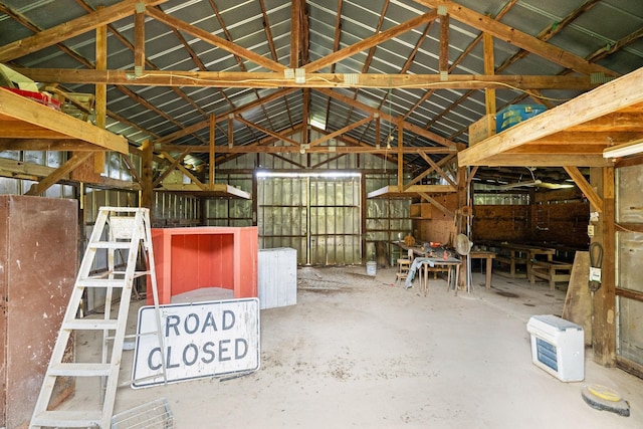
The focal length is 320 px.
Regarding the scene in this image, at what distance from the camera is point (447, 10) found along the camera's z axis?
15.1 feet

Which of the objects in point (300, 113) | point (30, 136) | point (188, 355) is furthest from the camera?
point (300, 113)

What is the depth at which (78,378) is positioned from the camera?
3.93 metres

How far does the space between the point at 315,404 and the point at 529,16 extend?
5.50 m

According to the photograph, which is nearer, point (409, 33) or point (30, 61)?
point (30, 61)

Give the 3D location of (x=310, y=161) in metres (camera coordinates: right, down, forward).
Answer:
(-0.44, -2.23, 13.48)

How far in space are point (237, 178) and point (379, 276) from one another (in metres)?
7.13

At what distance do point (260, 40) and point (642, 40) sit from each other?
6048 mm

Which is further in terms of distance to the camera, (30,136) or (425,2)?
(425,2)

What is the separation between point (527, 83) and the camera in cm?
466

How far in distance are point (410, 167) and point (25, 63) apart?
12.2 meters

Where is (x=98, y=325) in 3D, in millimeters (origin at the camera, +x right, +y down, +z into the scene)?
(-1901, 944, 2756)

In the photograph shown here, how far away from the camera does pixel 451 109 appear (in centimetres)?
766

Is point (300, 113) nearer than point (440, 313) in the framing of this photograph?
No

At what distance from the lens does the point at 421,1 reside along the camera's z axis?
457 centimetres

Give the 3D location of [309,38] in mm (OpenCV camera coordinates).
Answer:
(-273, -4153, 7621)

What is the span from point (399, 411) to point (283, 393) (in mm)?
1260

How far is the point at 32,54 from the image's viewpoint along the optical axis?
4.45m

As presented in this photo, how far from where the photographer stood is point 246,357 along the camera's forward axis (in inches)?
160

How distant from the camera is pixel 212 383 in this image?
3830 mm

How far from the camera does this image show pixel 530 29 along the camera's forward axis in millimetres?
4496

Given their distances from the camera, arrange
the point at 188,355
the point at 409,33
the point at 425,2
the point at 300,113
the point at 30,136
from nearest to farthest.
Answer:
the point at 30,136 < the point at 188,355 < the point at 425,2 < the point at 409,33 < the point at 300,113

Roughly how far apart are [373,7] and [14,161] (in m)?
5.99
